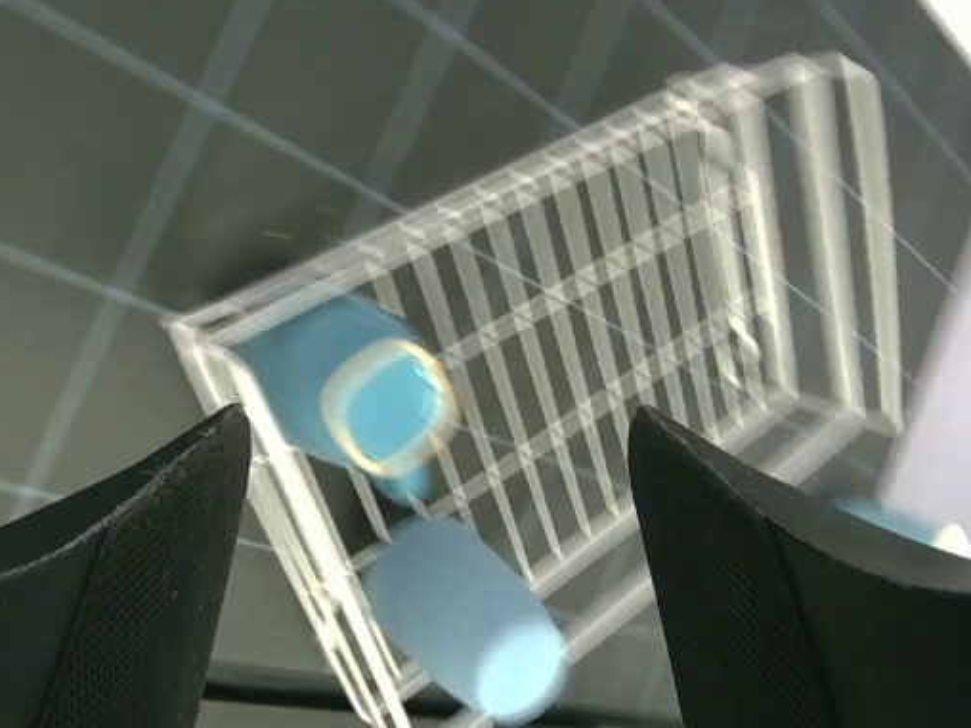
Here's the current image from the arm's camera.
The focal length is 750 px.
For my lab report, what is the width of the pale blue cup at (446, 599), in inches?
About 2.6in
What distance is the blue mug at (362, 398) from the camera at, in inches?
About 11.5in
